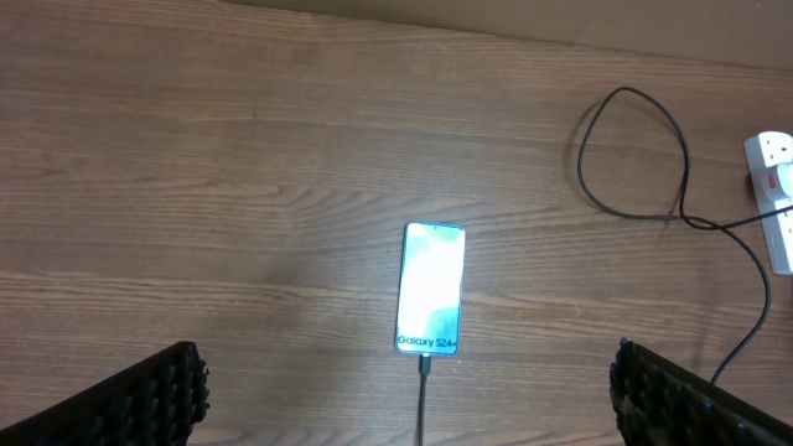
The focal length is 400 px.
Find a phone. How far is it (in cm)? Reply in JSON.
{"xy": [430, 284], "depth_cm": 49.5}
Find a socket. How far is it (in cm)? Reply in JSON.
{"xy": [770, 146], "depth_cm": 58.2}
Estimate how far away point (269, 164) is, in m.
0.51
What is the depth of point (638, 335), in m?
0.52
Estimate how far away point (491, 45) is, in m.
0.58
